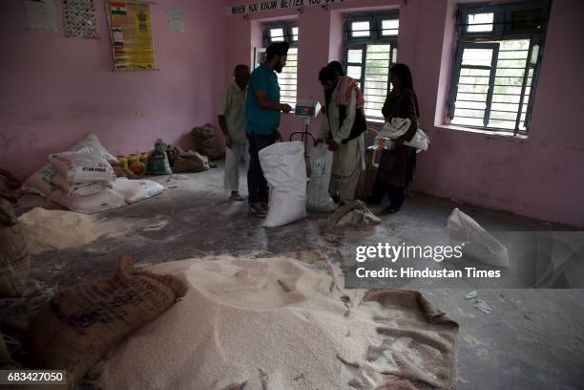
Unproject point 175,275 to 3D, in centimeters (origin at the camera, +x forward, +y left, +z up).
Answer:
(222, 66, -46)

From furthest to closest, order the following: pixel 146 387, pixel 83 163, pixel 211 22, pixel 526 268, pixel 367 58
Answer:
pixel 211 22 → pixel 367 58 → pixel 83 163 → pixel 526 268 → pixel 146 387

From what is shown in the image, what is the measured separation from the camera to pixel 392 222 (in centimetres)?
381

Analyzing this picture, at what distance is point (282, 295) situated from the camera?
2.21 m

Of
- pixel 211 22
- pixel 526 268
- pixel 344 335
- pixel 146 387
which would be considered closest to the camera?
pixel 146 387

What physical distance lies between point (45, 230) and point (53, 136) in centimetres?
219

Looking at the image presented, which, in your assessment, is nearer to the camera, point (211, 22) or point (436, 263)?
point (436, 263)

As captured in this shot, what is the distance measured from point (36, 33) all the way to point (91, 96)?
88 cm

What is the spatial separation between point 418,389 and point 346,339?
37cm

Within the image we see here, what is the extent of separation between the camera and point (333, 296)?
233cm

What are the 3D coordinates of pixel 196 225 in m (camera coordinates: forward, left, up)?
(3.67, 0.90, -0.28)

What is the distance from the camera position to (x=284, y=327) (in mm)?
1840

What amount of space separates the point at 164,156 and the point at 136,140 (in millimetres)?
621

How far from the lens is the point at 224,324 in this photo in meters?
1.83

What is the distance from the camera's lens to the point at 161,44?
571cm

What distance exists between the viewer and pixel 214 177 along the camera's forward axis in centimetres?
537

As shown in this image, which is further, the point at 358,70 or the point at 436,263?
the point at 358,70

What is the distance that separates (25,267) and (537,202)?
14.2 ft

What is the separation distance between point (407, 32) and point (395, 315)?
11.1ft

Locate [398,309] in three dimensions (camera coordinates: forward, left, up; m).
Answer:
(2.28, -0.62, -0.66)

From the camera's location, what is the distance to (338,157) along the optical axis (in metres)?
4.04

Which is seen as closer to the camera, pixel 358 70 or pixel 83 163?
pixel 83 163

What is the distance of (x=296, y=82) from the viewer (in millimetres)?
5895
